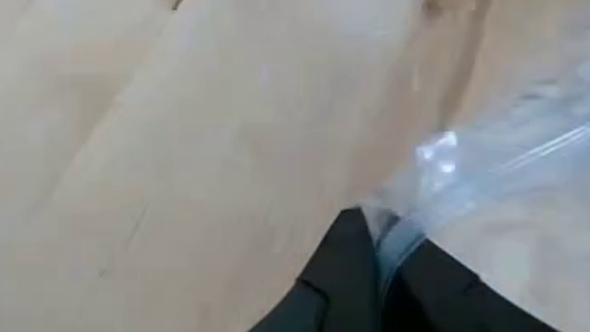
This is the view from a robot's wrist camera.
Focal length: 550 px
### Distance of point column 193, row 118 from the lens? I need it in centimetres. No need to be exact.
Point column 193, row 118 is at a depth of 20 cm.

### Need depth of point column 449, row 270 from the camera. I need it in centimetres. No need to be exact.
Measured from the camera, point column 449, row 270 is 8 cm away.

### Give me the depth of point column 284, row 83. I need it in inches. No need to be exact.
From the viewpoint of this photo, point column 284, row 83 is 9 in away.

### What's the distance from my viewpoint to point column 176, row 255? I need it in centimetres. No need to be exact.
Point column 176, row 255 appears at a camera distance of 18 cm.

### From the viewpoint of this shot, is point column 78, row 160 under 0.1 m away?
no

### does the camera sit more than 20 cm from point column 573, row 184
yes

